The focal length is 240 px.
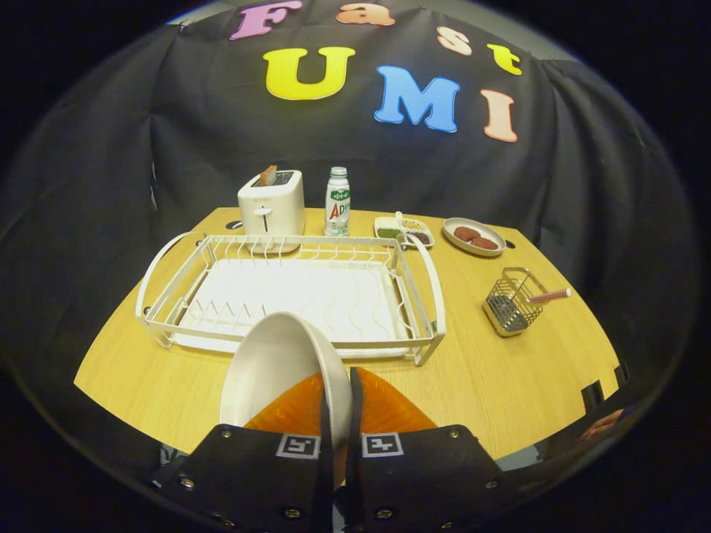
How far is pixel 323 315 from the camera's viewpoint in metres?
0.381

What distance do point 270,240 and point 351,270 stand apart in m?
0.179

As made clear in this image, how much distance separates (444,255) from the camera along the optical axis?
0.580 meters

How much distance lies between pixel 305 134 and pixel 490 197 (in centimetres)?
82.0

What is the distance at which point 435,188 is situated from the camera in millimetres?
907

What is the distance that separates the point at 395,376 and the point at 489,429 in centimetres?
16.0

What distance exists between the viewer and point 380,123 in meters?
0.740

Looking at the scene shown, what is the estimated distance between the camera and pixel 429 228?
28.58 inches

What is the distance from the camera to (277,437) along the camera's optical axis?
0.060 m

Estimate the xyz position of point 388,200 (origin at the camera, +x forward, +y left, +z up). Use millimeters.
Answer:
(926, -132, 298)

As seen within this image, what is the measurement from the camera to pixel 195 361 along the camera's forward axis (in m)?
0.279

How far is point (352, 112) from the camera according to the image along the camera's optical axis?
2.309ft

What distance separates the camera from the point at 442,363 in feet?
0.990

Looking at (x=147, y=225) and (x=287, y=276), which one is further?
(x=147, y=225)

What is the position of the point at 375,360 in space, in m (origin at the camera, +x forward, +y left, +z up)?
(0.313, -0.028, -0.149)

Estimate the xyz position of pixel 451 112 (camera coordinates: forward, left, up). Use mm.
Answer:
(719, -387, 703)

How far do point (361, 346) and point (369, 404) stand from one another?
0.592 feet

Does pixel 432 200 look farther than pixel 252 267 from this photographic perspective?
Yes

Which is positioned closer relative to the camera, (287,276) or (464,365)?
(464,365)

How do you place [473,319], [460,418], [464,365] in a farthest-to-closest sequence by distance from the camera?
[473,319]
[464,365]
[460,418]

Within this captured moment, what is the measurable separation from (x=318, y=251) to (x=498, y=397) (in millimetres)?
474

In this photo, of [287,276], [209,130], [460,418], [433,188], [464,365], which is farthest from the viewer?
[433,188]

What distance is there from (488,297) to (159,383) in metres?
0.576
